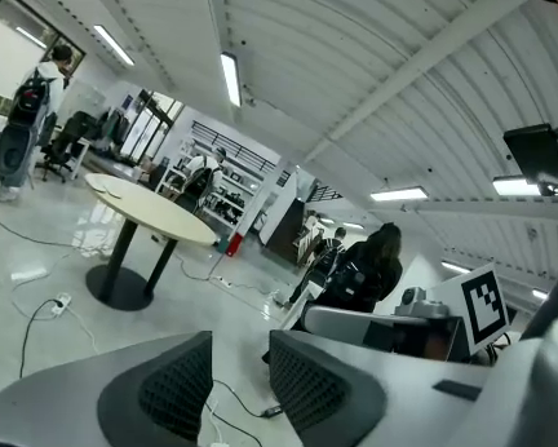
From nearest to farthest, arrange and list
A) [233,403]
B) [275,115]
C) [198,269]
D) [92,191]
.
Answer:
[92,191], [233,403], [198,269], [275,115]

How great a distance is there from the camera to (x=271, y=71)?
239.0 centimetres

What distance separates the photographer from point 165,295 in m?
1.495

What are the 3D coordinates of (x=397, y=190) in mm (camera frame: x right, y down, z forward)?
(1753, -491, 2771)

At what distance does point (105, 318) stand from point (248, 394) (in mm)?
1100

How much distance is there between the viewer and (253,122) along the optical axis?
4.331 m

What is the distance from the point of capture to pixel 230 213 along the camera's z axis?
4.399m

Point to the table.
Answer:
(147, 206)

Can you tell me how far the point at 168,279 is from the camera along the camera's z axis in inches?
69.24

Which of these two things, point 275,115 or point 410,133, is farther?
point 275,115

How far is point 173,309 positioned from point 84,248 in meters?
1.020

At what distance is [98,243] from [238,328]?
66.06 inches

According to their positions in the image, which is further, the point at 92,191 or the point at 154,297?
the point at 154,297

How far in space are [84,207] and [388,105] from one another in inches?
155.95

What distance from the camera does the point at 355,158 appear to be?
11.304 feet

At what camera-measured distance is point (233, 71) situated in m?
2.156

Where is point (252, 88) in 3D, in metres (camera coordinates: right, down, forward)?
(-0.374, -2.333, 3.008)

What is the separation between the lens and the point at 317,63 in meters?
1.935
